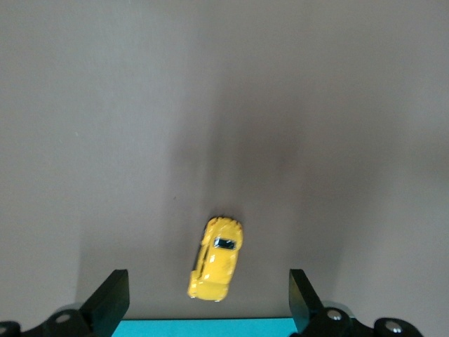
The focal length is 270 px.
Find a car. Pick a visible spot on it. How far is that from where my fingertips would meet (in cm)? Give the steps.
Where the fingertips would meet: pixel (209, 274), depth: about 16.4 cm
Car: pixel (217, 258), depth: about 30.9 cm
Forward = object depth - fingertip depth = 30.9 - 16.4 = 14.5 cm
Right of the fingertips: about -0.1 cm
Down from the fingertips: about 3.6 cm
Total distance = sqrt(forward^2 + right^2 + down^2) = sqrt(14.5^2 + (-0.1)^2 + 3.6^2) = 14.9 cm
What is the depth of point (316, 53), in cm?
30.4
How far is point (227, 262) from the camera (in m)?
0.31
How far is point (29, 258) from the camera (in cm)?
30.3
